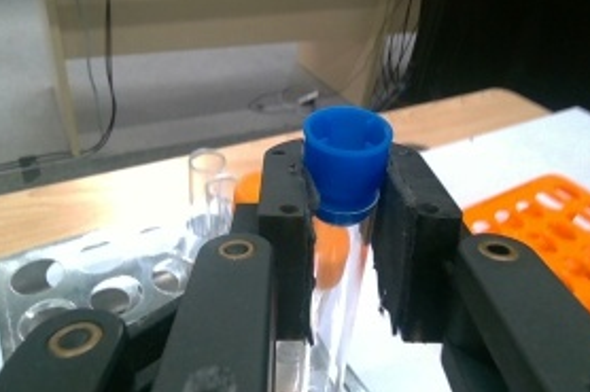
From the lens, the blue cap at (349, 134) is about 0.113 meters away.
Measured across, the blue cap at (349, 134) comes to 0.017 meters.
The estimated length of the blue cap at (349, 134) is 0.028 meters.
